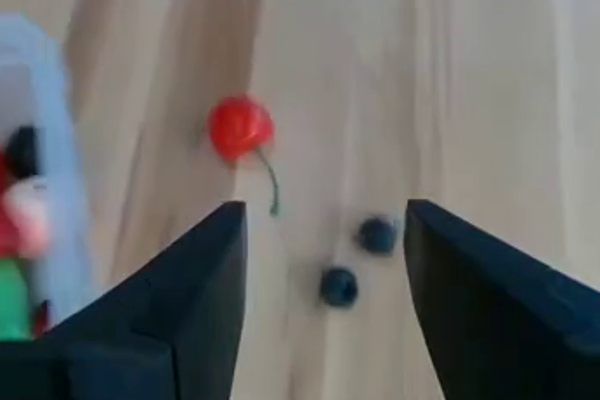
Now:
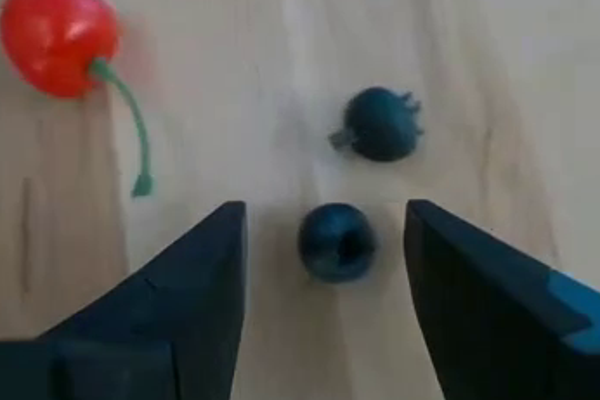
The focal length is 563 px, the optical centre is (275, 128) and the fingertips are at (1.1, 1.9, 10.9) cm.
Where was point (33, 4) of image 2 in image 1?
[236, 109]
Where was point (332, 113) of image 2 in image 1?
[355, 221]
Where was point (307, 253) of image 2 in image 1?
[325, 288]
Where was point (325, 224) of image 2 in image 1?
[338, 276]
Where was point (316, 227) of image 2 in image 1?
[332, 277]
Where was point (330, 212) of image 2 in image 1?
[341, 272]
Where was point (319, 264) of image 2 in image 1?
[332, 296]
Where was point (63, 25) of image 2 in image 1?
[249, 124]
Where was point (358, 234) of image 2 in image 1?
[354, 286]
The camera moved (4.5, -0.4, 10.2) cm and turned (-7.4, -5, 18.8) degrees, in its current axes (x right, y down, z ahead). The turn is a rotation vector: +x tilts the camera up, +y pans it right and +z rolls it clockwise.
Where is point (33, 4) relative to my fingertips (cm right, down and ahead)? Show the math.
Same point in image 1: (236, 109)
Lens distortion: small
With the camera's turn undone = (236, 109) rotated by (7.4, 5, -18.8) degrees = (268, 43)
Shift in x = 268 - 33 = 235 px
Pixels from centre = 268 - 275 = -7 px
Depth = (focal length · move right - pixels from centre · move ahead) / shift = (563 · 4.5 - (-7) · 10.2) / 235 = (2533.5 - (-71.4)) / 235 = 2604.9 / 235 = 11.1 cm
Right of the camera = (x - centre x) · depth / focal length = (33 - 275) · 11.1 / 563 = -4.8 cm
Down from the camera = (y - centre y) · depth / focal length = (4 - 128) · 11.1 / 563 = -2.4 cm
Offset = (right, down, depth) - fingertips = (-4.8, -2.4, 11.1) - (1.1, 1.9, 10.9) = (-5.9, -4.3, 0.2) cm
Would the fingertips close on that exact spot? no
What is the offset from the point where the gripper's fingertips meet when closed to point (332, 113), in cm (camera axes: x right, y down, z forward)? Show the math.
Same point in image 1: (355, 221)
Lens distortion: small
With the camera's turn undone = (355, 221) rotated by (7.4, 5, -18.8) degrees = (418, 111)
Shift in x = 418 - 332 = 86 px
Pixels from centre = 418 - 275 = 143 px
Depth = (focal length · move right - pixels from centre · move ahead) / shift = (563 · 4.5 - 143 · 10.2) / 86 = (2533.5 - 1458.6) / 86 = 1074.9 / 86 = 12.5 cm
Right of the camera = (x - centre x) · depth / focal length = (332 - 275) · 12.5 / 563 = 1.3 cm
Down from the camera = (y - centre y) · depth / focal length = (113 - 128) · 12.5 / 563 = -0.3 cm
Offset = (right, down, depth) - fingertips = (1.3, -0.3, 12.5) - (1.1, 1.9, 10.9) = (0.2, -2.2, 1.6) cm
Would the fingertips close on that exact spot? no
